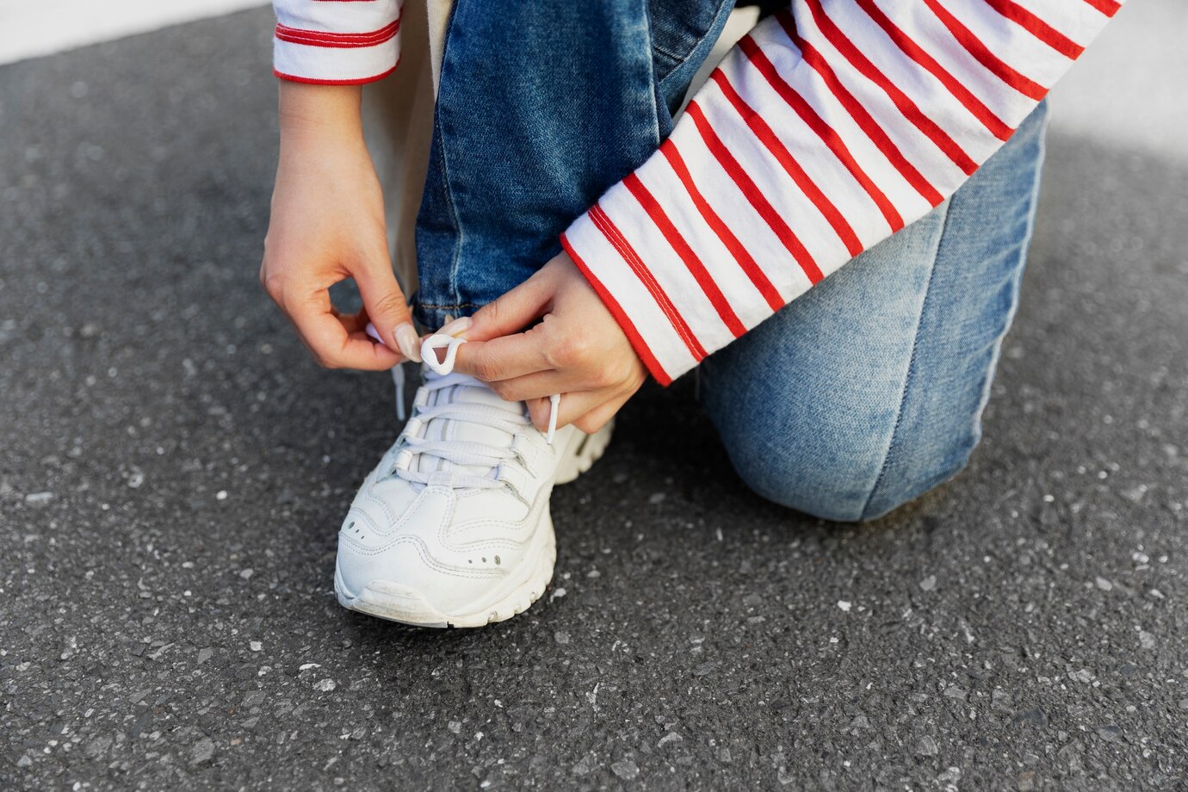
- I'm trying to tell which is farther from the camera, the spot at pixel [624, 144] or the spot at pixel [283, 368].
A. the spot at pixel [283, 368]
B. the spot at pixel [624, 144]
- A. the spot at pixel [283, 368]
- What's the straight distance from the white sneaker at [457, 510] over to the spot at pixel [70, 246]?
A. 29.2 centimetres
B. 45.4 centimetres
- B. 45.4 centimetres
- How far is the white sneaker at [457, 510] from where the picture was taken?
A. 266.6 centimetres
B. 137.4 centimetres
C. 70.8 centimetres
D. 517.2 centimetres
- C. 70.8 centimetres
- Looking at this photo, what's the depth of the spot at pixel [70, 246]?
A. 101.1 centimetres
B. 152.7 centimetres
- A. 101.1 centimetres
- Give me the depth of the spot at pixel [491, 162].
A. 148.5 centimetres
B. 31.5 centimetres
C. 68.4 centimetres
D. 322.2 centimetres
- C. 68.4 centimetres
